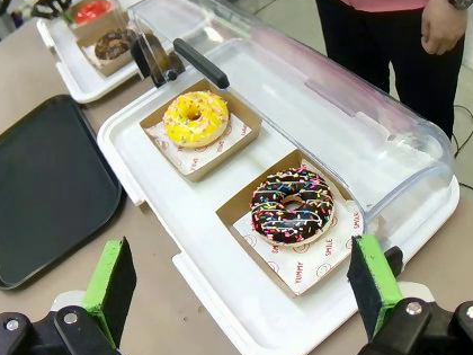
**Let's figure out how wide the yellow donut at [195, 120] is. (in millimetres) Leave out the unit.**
91

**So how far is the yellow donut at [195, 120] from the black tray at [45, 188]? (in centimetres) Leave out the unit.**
27.4

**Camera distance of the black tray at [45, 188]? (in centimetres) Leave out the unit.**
58.0

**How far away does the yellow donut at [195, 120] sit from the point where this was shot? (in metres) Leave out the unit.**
0.579

